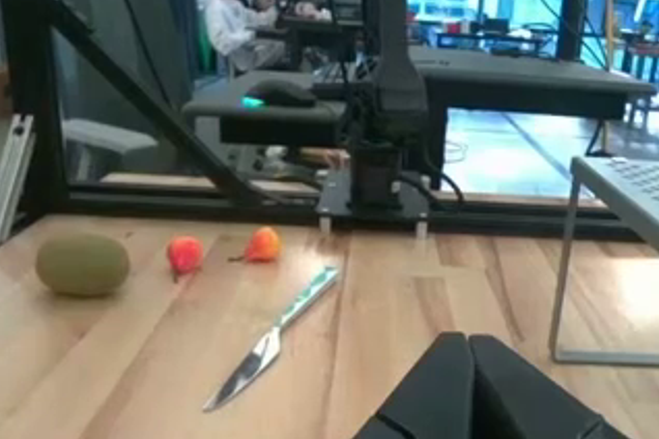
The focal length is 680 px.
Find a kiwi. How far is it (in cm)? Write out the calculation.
Position in the image: (79, 257)
Edge pixels: (36, 265), (129, 265)
Span in pixels = 129 - 36 = 93 px
Real span: about 7.1 cm
Depth = focal length * real span / span in pixels = 680 * 7.1 / 93 = 51.9 cm
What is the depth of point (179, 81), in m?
1.940
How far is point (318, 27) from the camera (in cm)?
339.8
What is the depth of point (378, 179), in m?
0.758
